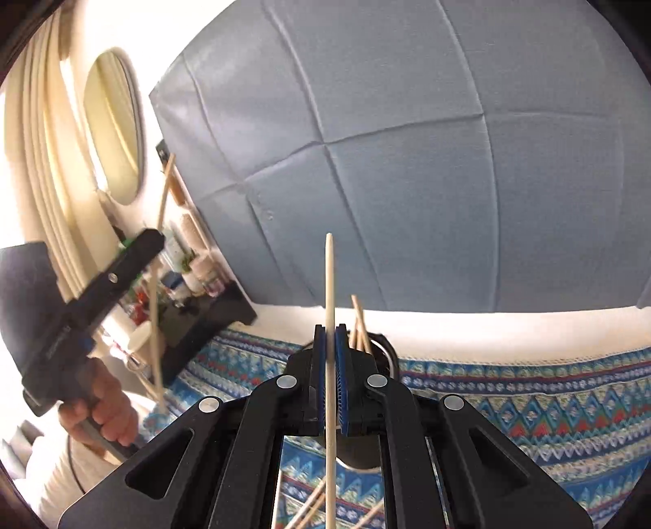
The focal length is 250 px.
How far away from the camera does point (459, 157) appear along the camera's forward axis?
23.9 cm

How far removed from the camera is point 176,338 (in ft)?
1.692

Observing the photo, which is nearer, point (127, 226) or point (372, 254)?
point (372, 254)

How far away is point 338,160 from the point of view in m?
0.314

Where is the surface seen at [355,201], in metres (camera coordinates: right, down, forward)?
(0.045, -0.099, 0.342)

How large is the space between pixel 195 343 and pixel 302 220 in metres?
0.400

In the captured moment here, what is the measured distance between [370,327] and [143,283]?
819 millimetres

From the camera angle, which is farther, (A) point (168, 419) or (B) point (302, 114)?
(A) point (168, 419)

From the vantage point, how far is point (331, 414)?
0.355ft

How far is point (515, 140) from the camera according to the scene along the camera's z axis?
0.190m

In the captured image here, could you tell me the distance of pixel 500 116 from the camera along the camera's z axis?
0.183m

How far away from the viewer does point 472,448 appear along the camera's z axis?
0.044 metres

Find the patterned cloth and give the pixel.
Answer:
(529, 407)

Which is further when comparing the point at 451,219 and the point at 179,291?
the point at 179,291

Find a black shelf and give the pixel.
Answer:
(212, 313)

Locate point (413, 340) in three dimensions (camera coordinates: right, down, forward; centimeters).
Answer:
(15.1, 11.6, 38.8)

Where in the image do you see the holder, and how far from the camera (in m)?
[383,346], 0.210 m

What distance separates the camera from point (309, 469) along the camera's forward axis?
0.847 ft

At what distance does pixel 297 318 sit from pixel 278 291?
7.7cm

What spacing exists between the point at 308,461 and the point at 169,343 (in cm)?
43.2
